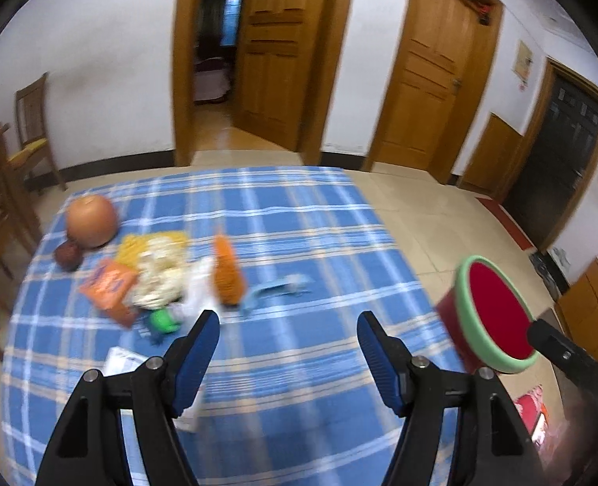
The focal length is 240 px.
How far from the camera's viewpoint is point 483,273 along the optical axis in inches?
15.57

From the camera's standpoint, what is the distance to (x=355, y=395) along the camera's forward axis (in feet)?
0.578

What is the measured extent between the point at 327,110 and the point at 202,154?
0.948 metres

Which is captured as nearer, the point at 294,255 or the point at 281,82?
the point at 294,255

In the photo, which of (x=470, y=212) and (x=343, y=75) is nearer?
(x=343, y=75)

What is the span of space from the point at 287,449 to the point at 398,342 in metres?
0.139

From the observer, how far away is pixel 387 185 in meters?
1.662

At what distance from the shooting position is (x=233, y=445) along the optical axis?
0.432 feet

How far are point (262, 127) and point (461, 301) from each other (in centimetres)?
197.2

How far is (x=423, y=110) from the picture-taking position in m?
1.633

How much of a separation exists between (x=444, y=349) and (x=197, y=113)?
303.8 cm

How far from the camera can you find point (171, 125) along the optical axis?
1.222 meters

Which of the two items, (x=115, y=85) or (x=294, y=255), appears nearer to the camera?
(x=294, y=255)

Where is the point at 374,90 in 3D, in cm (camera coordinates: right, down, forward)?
(50.1, -99.6, 130.4)

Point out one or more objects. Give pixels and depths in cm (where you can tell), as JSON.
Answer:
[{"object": "white card", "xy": [123, 361], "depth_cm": 14.1}, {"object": "pale blue strip", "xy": [296, 282], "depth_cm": 23.1}, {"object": "orange wrapper", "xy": [110, 285], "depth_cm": 16.1}, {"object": "orange net", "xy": [227, 274]}, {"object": "blue checked tablecloth", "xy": [294, 234], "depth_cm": 30.5}, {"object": "round brown fruit", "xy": [90, 221], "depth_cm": 20.6}]

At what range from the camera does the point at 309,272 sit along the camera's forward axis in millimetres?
267

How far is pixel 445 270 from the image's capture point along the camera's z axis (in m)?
1.129

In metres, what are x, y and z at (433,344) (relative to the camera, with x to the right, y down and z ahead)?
(0.149, 0.110, 0.219)
